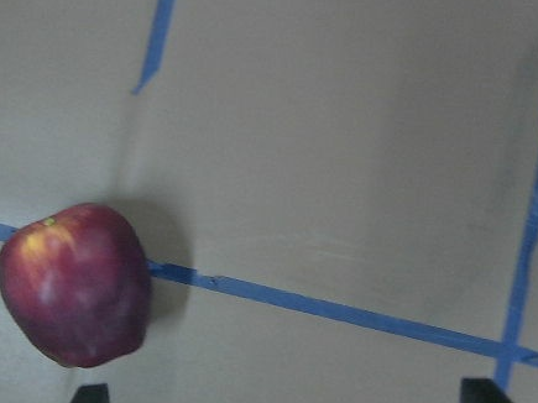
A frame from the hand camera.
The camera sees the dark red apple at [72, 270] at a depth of 0.28m.
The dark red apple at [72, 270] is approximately 0.07m in width.
